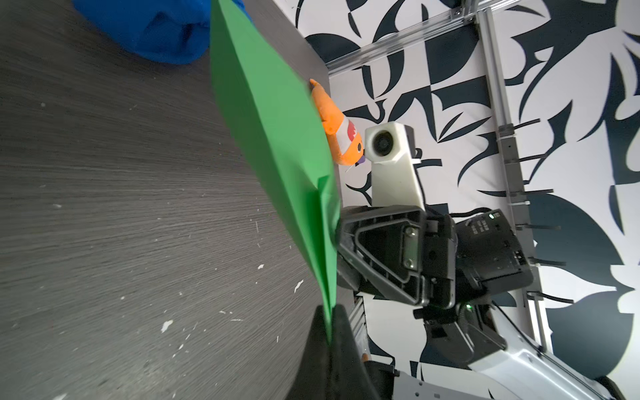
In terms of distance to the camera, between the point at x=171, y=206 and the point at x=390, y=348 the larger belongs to the point at x=390, y=348.
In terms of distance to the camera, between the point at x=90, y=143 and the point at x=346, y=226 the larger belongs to the point at x=90, y=143.
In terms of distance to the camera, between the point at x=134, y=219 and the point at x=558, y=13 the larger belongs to the point at x=558, y=13.
